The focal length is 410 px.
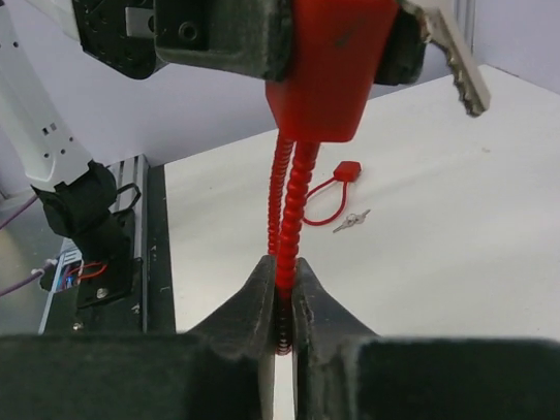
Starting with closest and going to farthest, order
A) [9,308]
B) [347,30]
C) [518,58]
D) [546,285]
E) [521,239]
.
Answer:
1. [347,30]
2. [546,285]
3. [521,239]
4. [9,308]
5. [518,58]

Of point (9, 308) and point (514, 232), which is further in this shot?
point (9, 308)

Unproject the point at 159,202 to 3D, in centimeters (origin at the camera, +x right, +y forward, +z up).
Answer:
(-20.5, 69.1, 1.2)

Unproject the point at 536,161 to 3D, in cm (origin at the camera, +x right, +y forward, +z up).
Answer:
(36.6, 56.6, 6.9)

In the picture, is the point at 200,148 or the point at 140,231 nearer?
the point at 140,231

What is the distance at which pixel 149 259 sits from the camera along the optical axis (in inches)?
22.92

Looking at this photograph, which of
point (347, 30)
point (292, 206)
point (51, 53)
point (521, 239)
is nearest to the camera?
point (347, 30)

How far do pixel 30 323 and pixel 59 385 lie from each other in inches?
23.00

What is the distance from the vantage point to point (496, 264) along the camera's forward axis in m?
0.440

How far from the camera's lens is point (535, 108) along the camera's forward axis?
0.674 m

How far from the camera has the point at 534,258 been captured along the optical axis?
43.6cm

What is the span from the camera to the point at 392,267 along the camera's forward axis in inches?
18.45

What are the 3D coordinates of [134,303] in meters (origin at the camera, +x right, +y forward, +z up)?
(-0.181, 0.505, -0.117)

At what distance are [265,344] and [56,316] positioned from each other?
53.5cm

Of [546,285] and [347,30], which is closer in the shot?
[347,30]

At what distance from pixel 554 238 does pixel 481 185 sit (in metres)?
0.124

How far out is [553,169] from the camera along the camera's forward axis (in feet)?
1.787

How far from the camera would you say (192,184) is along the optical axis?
2.331ft

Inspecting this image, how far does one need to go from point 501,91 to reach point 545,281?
46.6 cm

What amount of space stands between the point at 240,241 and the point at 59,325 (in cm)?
24.7

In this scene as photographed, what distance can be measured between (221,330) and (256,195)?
0.566 m

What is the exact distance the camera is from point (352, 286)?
460 millimetres

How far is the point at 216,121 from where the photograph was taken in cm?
84.1
